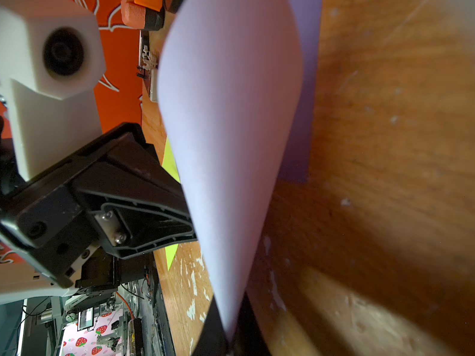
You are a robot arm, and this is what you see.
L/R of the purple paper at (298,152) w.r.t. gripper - Right
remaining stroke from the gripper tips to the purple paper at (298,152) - 2.1 cm
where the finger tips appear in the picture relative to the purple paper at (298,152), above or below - Below
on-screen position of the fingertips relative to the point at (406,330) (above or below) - Above
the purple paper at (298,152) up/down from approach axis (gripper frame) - 5.6 cm up
